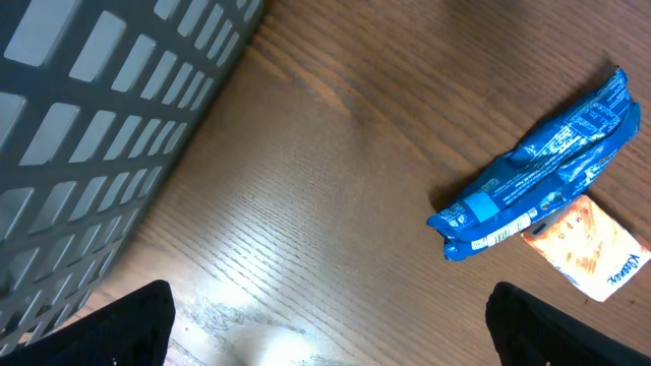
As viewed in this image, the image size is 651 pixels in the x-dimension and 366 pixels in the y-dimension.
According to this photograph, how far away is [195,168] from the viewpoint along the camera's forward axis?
11.27 inches

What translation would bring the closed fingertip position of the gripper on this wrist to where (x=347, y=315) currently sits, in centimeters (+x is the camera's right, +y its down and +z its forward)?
(1.8, 8.3, 19.7)

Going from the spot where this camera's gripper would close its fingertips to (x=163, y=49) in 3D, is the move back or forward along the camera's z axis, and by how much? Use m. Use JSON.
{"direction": "forward", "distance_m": 0.057}

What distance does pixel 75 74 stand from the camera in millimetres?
113

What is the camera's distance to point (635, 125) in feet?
0.837

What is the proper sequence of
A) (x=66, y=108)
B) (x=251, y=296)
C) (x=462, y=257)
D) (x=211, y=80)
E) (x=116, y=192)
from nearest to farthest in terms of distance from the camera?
(x=66, y=108), (x=116, y=192), (x=211, y=80), (x=462, y=257), (x=251, y=296)

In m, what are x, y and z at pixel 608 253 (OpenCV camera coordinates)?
(0.212, 0.053, 0.247)

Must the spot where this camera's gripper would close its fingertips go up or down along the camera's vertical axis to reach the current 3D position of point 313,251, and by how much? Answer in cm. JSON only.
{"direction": "down", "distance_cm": 2.5}

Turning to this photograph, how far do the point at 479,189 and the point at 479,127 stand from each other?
0.186ft

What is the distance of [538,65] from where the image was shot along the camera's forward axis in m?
0.272

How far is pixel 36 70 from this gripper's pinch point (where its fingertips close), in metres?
0.110

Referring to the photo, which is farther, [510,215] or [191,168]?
[191,168]

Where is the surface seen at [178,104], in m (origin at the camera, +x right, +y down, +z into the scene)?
(-0.092, -0.049, 0.203)

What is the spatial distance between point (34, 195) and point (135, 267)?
188 mm

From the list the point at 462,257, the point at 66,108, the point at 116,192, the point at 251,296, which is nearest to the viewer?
the point at 66,108

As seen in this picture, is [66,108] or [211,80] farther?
[211,80]

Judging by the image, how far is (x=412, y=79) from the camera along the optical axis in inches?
10.87

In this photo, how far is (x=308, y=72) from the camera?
0.278 m

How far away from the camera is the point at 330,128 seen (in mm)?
281

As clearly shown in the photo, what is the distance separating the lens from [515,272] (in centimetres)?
28.5

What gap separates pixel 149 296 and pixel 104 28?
92 mm

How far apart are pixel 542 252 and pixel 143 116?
289 mm

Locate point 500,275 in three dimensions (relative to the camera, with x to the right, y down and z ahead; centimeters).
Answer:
(15.0, 7.9, 28.5)

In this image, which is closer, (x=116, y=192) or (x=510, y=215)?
(x=116, y=192)

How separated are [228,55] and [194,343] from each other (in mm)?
249

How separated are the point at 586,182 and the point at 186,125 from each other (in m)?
0.303

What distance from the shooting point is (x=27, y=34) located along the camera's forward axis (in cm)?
9.0
